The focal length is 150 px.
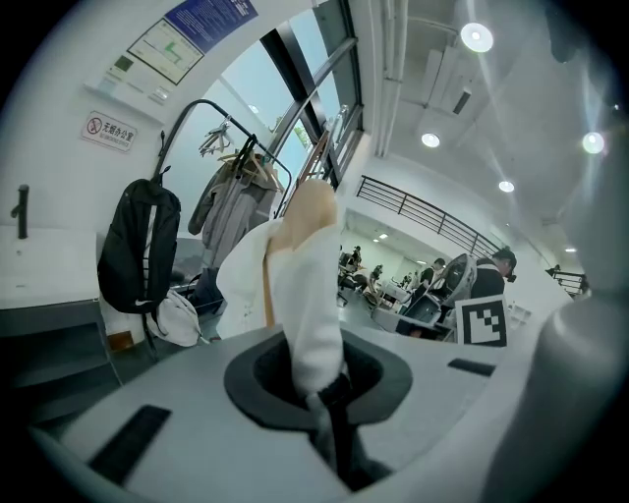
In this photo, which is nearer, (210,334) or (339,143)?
(210,334)

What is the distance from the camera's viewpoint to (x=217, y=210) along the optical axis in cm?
91.2

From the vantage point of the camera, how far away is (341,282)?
9.896 ft

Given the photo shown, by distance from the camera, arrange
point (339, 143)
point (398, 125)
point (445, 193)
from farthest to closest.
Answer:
point (445, 193)
point (398, 125)
point (339, 143)

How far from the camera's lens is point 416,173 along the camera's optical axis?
416.1cm

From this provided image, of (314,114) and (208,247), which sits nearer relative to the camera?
(208,247)

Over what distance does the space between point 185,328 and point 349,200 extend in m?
4.858

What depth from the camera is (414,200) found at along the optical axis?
4234mm

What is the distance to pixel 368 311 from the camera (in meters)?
3.234

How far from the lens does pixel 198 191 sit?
941mm

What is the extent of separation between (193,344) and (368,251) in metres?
5.651

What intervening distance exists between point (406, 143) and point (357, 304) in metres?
5.222

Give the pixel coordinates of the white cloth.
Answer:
(306, 296)

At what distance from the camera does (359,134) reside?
11.497ft

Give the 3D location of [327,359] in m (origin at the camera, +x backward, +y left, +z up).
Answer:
(-0.066, -0.008, -0.057)

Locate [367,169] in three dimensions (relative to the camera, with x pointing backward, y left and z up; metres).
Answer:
(-4.591, -1.864, 2.728)

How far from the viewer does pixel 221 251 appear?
982mm

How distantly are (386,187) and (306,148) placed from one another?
12.082ft
